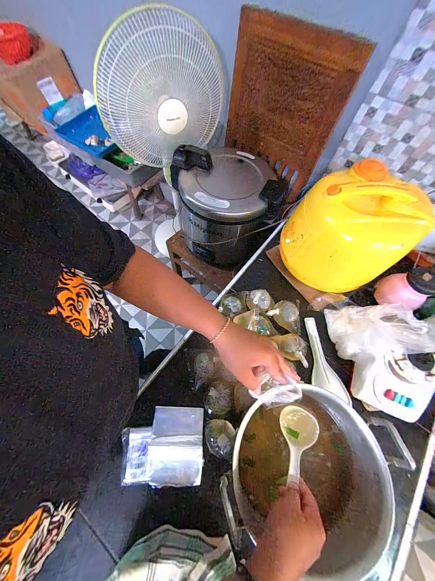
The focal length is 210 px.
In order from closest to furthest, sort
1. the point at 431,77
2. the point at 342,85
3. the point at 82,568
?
the point at 82,568 → the point at 431,77 → the point at 342,85

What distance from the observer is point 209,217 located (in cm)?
74.1

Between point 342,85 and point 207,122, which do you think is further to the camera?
point 207,122

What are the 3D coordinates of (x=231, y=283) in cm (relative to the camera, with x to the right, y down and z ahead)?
(4.2, -2.2, 68.0)

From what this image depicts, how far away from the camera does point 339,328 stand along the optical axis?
0.58 meters

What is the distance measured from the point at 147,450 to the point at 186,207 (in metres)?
0.73

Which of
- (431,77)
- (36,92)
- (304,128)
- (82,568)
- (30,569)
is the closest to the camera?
(30,569)

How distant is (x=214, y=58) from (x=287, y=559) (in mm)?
1089

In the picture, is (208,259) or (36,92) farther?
(36,92)

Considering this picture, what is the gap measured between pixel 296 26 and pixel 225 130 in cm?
58.9

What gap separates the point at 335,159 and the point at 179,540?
1137mm

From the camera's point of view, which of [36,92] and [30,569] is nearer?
[30,569]

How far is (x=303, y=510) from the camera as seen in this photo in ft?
1.04

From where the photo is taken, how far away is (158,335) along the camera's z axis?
1356 millimetres

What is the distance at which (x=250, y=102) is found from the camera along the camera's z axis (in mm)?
789

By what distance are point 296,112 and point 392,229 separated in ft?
1.86

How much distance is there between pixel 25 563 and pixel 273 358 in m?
0.31

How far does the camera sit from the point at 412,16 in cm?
47.5

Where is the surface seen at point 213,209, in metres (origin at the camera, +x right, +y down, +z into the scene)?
(-0.017, -0.281, 0.722)

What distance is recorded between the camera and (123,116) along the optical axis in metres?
0.67

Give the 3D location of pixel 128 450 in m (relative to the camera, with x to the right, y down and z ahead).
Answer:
(-0.201, 0.359, 0.480)

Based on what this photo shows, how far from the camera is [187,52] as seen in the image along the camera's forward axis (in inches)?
22.32

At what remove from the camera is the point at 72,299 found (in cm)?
20.0
